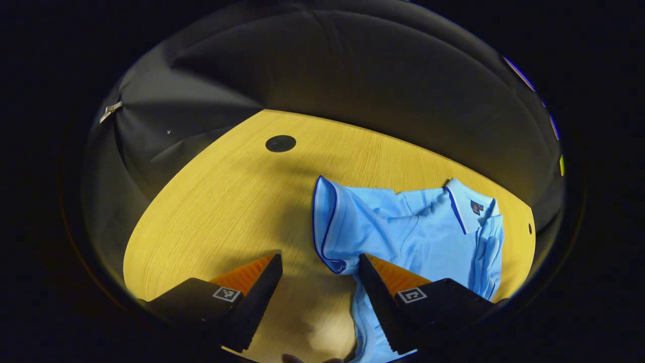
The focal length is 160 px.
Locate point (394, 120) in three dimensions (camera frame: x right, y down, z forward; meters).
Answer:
(0.137, -0.136, 0.262)

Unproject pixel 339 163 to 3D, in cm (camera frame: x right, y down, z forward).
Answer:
(2.6, -3.6, 23.6)

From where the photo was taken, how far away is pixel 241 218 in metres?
0.162

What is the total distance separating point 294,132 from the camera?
0.941ft

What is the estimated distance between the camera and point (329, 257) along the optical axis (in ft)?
0.460

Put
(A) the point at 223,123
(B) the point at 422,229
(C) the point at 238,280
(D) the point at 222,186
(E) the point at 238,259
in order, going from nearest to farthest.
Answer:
(C) the point at 238,280, (E) the point at 238,259, (B) the point at 422,229, (D) the point at 222,186, (A) the point at 223,123

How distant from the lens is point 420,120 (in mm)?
234

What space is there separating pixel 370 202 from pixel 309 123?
228 millimetres

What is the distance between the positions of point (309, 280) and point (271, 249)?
0.051 m

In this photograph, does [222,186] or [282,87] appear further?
[282,87]

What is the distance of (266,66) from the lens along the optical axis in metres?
0.212

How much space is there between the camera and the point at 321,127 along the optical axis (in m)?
0.304

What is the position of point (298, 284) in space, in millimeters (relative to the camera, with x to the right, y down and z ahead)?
(-21, 106, 122)

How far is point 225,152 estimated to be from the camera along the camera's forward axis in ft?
0.788

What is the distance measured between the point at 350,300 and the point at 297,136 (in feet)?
0.935

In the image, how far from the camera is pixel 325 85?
0.238 metres

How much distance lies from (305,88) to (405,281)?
346mm

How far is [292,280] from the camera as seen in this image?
0.124 metres

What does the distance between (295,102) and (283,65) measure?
10.6cm

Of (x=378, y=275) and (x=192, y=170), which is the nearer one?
(x=378, y=275)

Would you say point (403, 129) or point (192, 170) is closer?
point (192, 170)

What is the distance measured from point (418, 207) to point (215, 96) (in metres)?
0.499

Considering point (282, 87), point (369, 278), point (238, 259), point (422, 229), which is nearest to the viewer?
point (369, 278)
